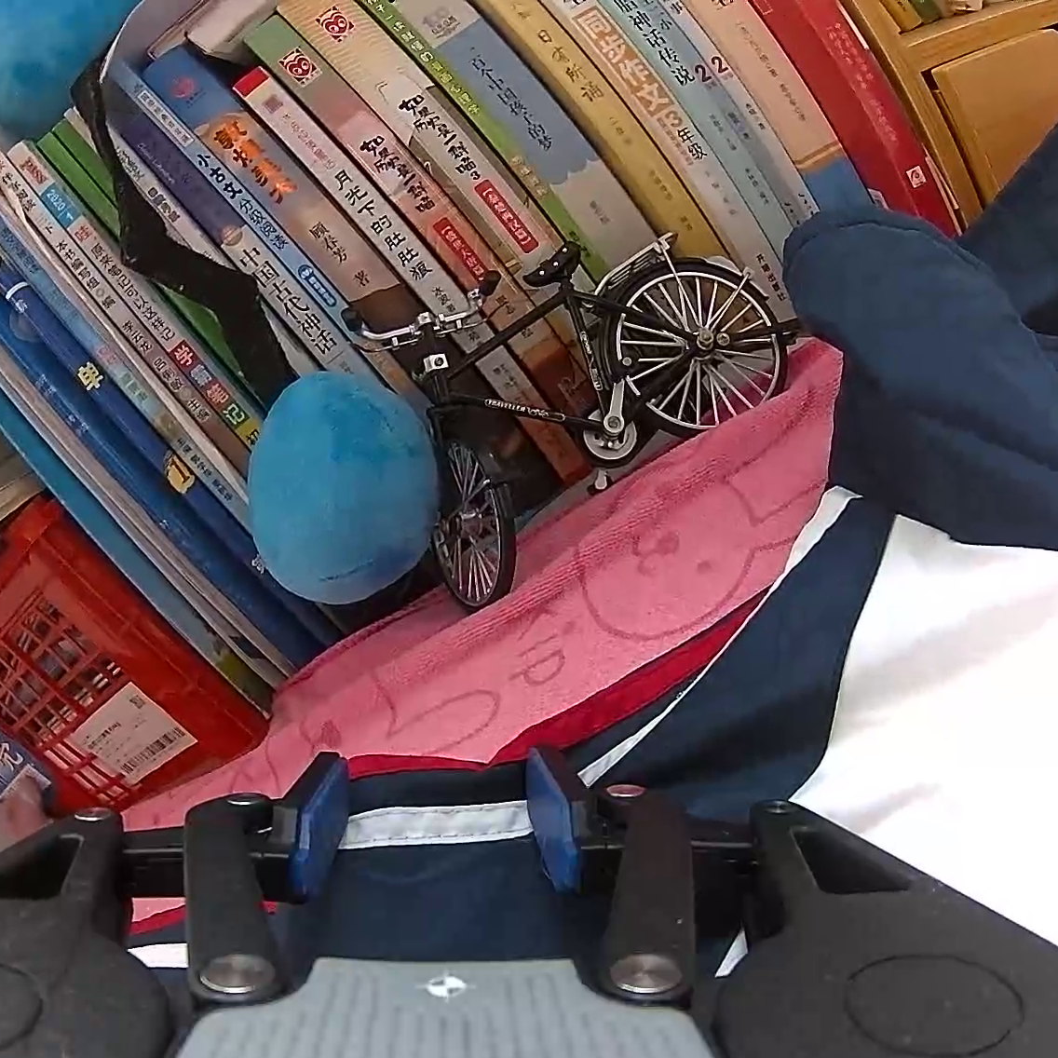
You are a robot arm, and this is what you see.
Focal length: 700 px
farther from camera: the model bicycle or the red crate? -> The red crate
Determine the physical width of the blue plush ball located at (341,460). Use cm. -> 6.2 centimeters
